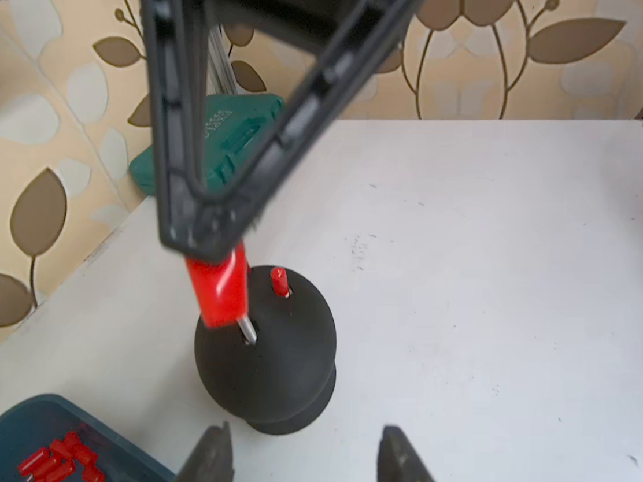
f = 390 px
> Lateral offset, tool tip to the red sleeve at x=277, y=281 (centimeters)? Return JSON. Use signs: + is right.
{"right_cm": -2.0}
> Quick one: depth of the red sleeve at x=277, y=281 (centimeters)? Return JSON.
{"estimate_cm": 28.2}
